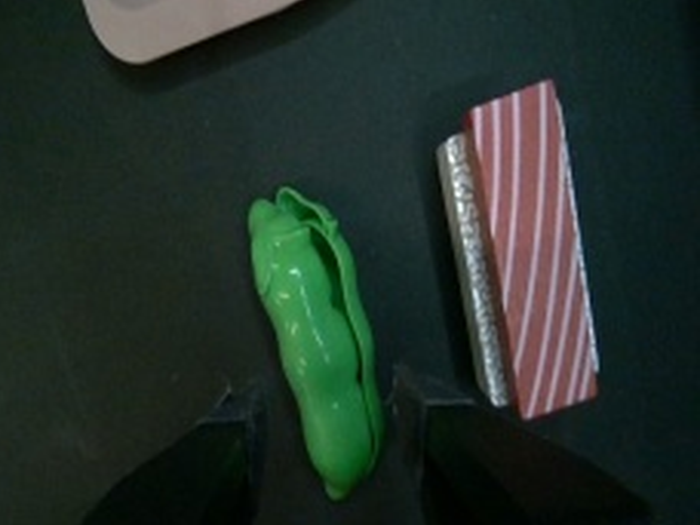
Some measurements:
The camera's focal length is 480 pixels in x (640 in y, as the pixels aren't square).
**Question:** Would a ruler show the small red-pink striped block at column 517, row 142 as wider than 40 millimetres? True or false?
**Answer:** false

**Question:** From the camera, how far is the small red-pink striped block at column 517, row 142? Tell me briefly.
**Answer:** Depth: 152 millimetres.

